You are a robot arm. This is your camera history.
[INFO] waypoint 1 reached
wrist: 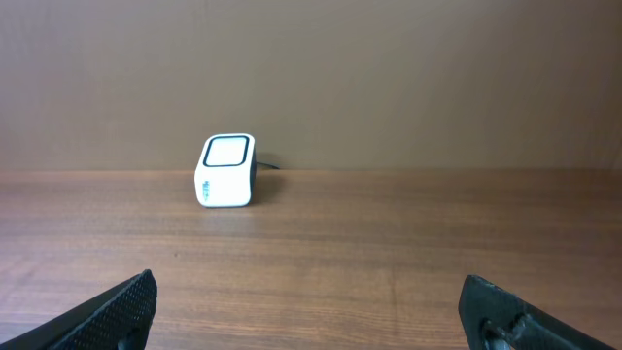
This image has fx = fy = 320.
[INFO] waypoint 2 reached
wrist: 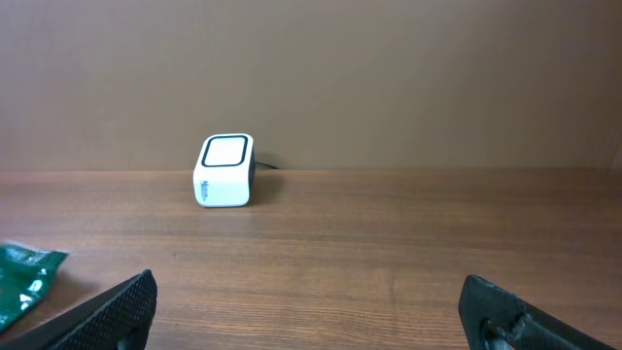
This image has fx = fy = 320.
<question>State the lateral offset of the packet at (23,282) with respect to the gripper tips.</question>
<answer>left by 0.31 m</answer>
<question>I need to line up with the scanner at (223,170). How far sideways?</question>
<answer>left by 0.14 m</answer>
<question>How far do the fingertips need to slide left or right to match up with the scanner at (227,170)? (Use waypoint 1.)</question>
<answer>left by 0.13 m</answer>
